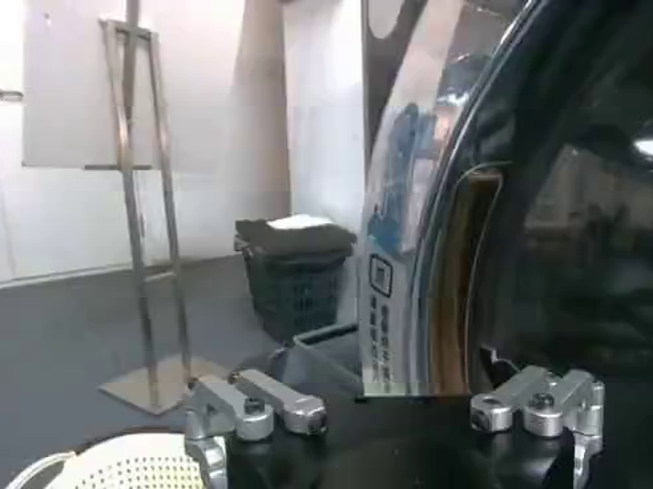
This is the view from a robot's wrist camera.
Given pixel (331, 468) and pixel (285, 417), return the one farther from the camera.

Between pixel (331, 468) and pixel (285, 417), the object deeper in the scene is pixel (285, 417).

Could you work out the distance between pixel (492, 449) and pixel (334, 460)? I need it in cm.

The 3D distance between pixel (492, 449) and pixel (334, 460) comes to 4.4 centimeters.

I'd like the distance from the camera to pixel (248, 451). I need it in cm.

Measured from the camera, pixel (248, 451) is 12.6 centimeters away.

Where along the depth axis is pixel (374, 467), counting from the camera? I need it in cm.

From the lens, pixel (374, 467) is about 11.6 centimeters away.

pixel (329, 440) further than 8 centimeters from cam

yes

From the camera's point of view, is pixel (334, 460) more than 5 centimeters away?

yes

